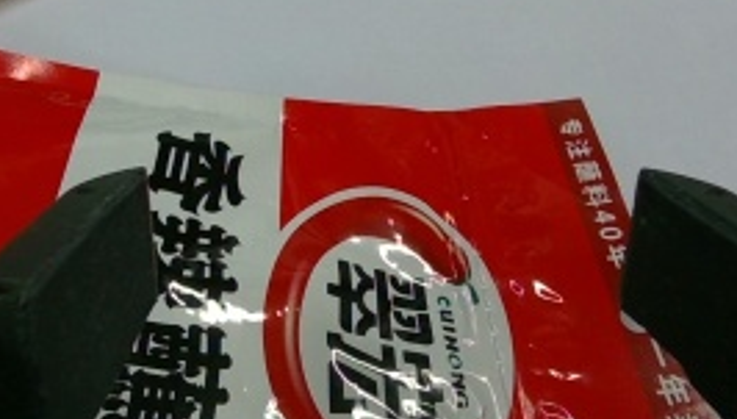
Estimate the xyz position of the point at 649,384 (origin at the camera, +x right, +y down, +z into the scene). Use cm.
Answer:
(6.7, 4.2, 15.2)

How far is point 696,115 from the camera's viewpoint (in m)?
0.235

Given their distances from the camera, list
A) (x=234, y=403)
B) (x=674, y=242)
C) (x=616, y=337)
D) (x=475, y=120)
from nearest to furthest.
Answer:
(x=674, y=242), (x=234, y=403), (x=616, y=337), (x=475, y=120)

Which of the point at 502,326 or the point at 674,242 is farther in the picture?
the point at 502,326

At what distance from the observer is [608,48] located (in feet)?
0.813

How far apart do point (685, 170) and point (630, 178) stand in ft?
0.079

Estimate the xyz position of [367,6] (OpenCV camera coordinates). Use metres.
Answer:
(-0.001, -0.080, 0.233)

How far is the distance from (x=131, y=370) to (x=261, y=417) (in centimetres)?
3.1

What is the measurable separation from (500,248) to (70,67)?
13.7 cm

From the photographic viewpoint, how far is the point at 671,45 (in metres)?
0.258

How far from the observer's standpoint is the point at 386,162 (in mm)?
188

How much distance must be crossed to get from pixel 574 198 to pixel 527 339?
49 mm

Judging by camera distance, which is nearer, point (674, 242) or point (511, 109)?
point (674, 242)

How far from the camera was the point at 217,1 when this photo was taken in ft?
0.713

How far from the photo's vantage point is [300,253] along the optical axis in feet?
0.538

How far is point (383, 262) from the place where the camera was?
168 mm

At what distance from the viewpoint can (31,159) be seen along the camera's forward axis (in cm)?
14.4

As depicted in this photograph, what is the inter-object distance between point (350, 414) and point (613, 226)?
9.3 centimetres

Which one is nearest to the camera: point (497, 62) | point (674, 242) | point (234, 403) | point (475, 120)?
point (674, 242)

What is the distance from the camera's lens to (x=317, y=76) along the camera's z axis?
0.676 ft

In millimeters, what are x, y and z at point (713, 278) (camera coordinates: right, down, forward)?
(46, 9, 83)

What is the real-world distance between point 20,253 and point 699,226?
0.287 feet

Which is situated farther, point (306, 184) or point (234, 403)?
point (306, 184)
